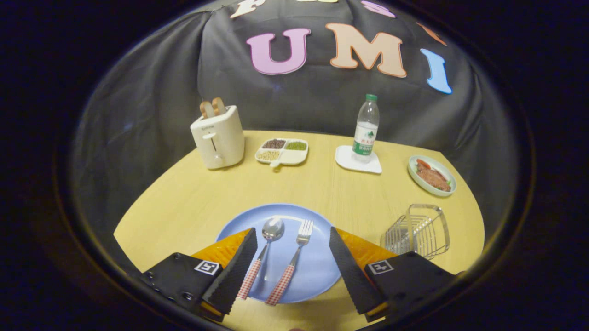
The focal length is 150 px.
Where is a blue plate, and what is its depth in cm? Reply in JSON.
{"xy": [315, 276], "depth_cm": 17.6}
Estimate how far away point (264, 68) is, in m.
0.500
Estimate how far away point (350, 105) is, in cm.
55.6
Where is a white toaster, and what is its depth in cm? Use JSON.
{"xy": [217, 131], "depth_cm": 34.6}
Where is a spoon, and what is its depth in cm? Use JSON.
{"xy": [273, 229], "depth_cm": 25.1}
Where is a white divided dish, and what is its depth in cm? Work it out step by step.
Pixel: (291, 156)
Endpoints: (256, 152), (307, 152)
Size in the image = 307 - 256 = 51 px
Real size ≈ 16.5 cm
Depth = focal length × real size / size in the image = 150 × 16.5 / 51 = 48.5 cm
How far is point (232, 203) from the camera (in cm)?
31.9
